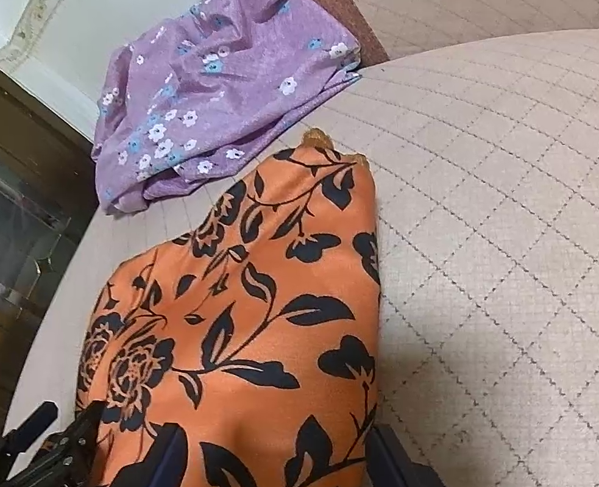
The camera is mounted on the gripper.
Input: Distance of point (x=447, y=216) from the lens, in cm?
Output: 24.5
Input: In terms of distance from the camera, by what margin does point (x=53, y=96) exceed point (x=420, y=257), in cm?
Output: 73.5
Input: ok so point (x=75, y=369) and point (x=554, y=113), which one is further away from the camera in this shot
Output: point (x=75, y=369)
